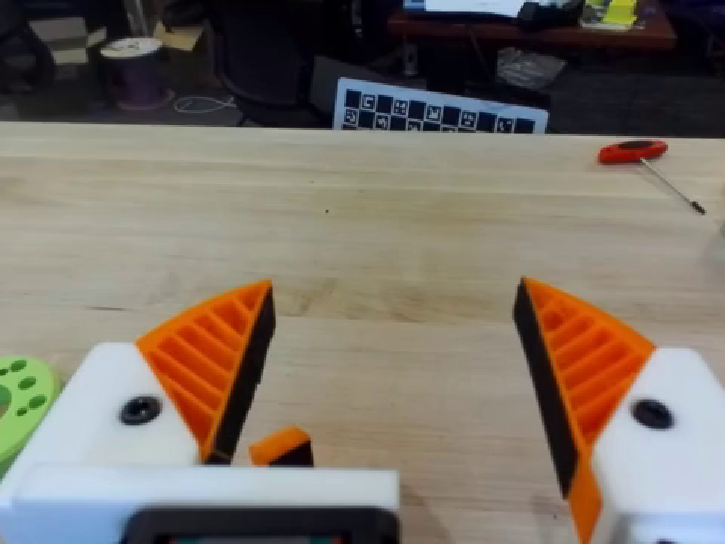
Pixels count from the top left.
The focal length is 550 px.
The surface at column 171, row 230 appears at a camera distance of 50.6 centimeters.
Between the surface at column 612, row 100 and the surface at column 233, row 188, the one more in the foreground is the surface at column 233, row 188.
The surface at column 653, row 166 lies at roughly 56.8 centimeters from the camera.
